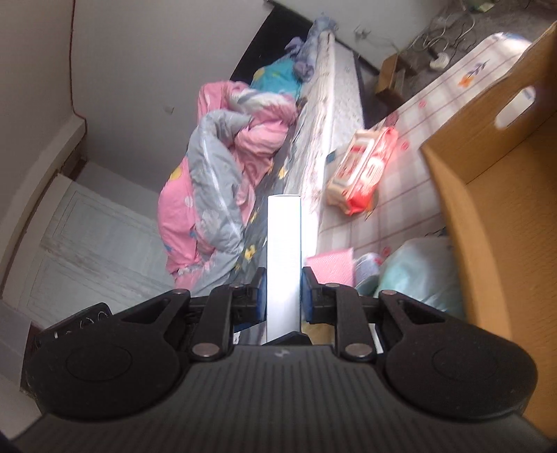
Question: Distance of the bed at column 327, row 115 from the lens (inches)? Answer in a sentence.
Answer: The camera is separated from the bed at column 327, row 115 by 33.8 inches.

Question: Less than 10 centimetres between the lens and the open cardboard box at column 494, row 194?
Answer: no

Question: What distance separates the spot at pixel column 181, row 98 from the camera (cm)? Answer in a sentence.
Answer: The z-distance from the camera to the spot at pixel column 181, row 98 is 218.1 centimetres.

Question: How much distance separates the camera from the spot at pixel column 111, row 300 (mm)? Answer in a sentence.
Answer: The range from the camera to the spot at pixel column 111, row 300 is 2178 millimetres.

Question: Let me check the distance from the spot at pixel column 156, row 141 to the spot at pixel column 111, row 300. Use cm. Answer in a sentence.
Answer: The Euclidean distance from the spot at pixel column 156, row 141 to the spot at pixel column 111, row 300 measures 186.1 centimetres.

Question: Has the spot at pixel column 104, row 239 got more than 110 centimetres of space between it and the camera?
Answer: yes

